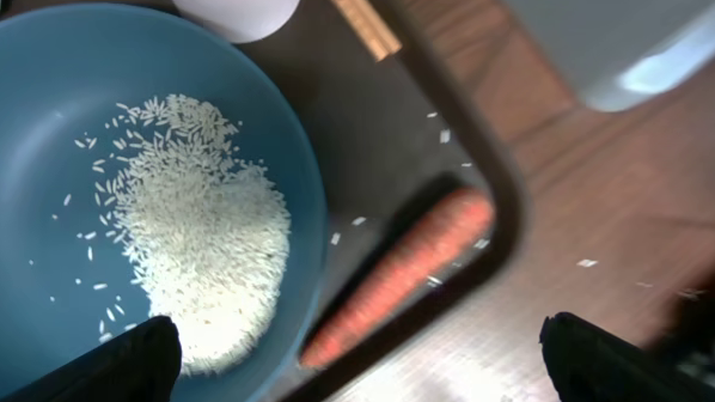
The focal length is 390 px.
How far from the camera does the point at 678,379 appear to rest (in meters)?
0.06

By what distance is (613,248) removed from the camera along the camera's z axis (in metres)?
0.23

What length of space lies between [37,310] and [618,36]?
329mm

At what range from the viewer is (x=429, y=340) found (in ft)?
0.72

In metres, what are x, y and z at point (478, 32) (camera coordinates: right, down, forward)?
(0.072, -0.100, 0.228)

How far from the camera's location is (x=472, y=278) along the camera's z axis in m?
0.21

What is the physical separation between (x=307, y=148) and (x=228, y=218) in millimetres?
67

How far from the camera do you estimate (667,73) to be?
0.20 metres

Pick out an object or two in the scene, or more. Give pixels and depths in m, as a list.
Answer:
- plate (46, 125): 0.203 m
- carrot (399, 275): 0.197 m
- rice (201, 232): 0.209 m

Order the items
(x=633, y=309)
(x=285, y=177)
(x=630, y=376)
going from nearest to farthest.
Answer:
(x=630, y=376), (x=285, y=177), (x=633, y=309)

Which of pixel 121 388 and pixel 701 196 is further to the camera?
pixel 701 196

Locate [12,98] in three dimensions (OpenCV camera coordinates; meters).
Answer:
(-0.168, -0.050, 0.188)

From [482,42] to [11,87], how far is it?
24.6cm

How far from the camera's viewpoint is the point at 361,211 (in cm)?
21.9

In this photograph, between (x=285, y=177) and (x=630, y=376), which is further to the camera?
(x=285, y=177)

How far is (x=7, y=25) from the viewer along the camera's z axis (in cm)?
16.4

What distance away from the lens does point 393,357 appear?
0.21m

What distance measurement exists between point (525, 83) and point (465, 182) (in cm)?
7.0
